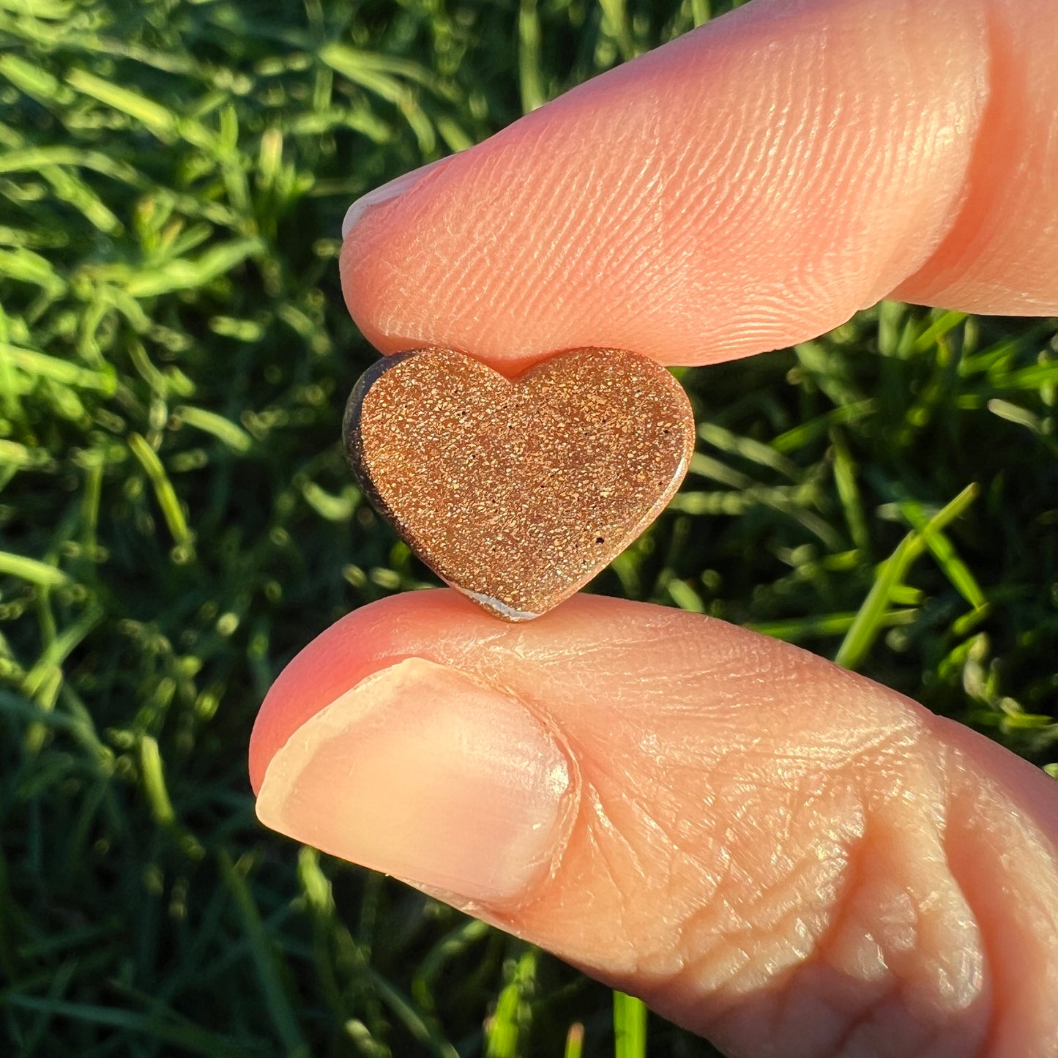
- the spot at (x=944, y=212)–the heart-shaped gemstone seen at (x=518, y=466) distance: 26 millimeters
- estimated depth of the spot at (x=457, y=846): 80 millimeters
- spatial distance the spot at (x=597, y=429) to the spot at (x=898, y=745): 21 millimeters
